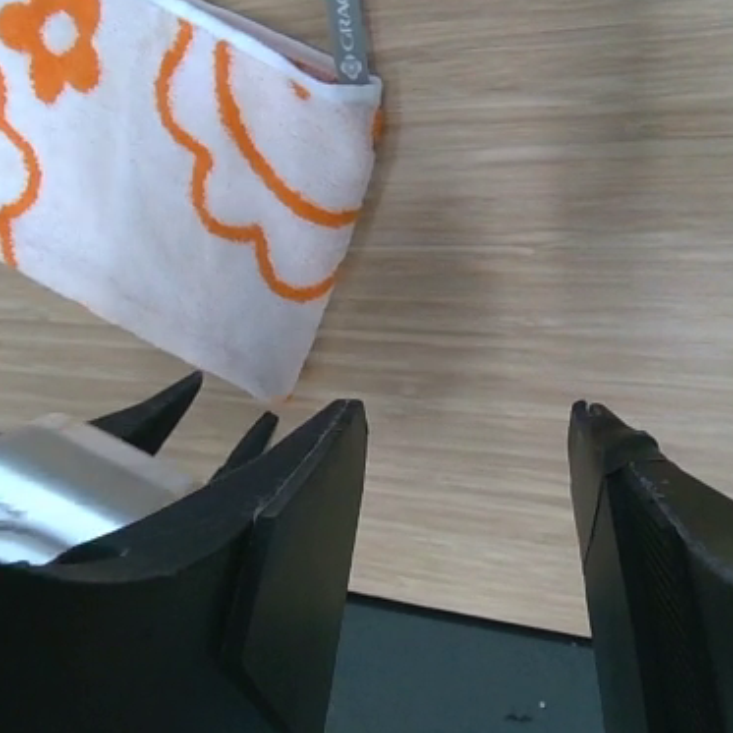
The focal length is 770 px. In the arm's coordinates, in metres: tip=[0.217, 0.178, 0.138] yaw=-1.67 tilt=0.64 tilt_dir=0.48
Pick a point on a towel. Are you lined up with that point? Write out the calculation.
Towel: pixel (124, 140)
Spot straight below the gripper: (611, 266)
Gap right in the picture ≈ -0.185 m
Gap up in the picture ≈ 0.035 m
Picture right, in the arm's axes = (cos(yaw), sin(yaw)) = (cos(-1.67), sin(-1.67)) = (-0.099, -0.995)
Picture up, in the arm's axes = (-sin(yaw), cos(yaw)) = (0.995, -0.099)
Move = gap right * picture right + gap up * picture up = -0.185 * (-0.099, -0.995) + 0.035 * (0.995, -0.099) = (0.053, 0.181) m
Target = tip + move = (0.217, 0.178) + (0.053, 0.181) = (0.270, 0.359) m
Distance to move = sqrt(0.053^2 + 0.181^2) = 0.189 m
Lined up (within 0.02 m)? 0.189 >= 0.02, so no
